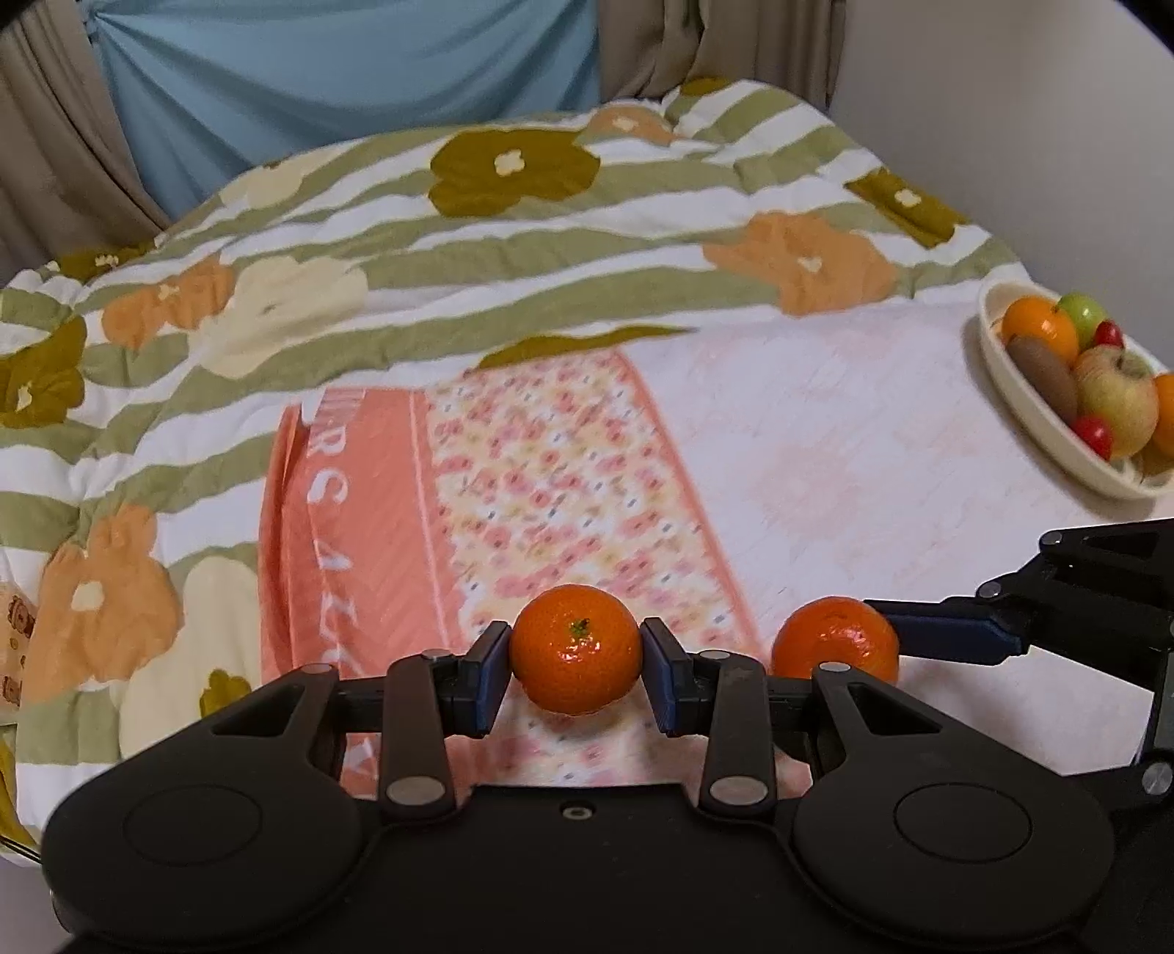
Prompt: How broad is the mandarin seen at (577, 657)? Report lengths in cm.
Response: 3.4 centimeters.

Prompt: Which is closer to the camera if you compare the brown kiwi seen at (1037, 362) and the mandarin seen at (577, 657)?
Response: The mandarin.

Prompt: what's the real distance the mandarin seen at (577, 657) to the brown kiwi seen at (1037, 362)
Report lengths in cm.
Response: 30.0 centimeters.

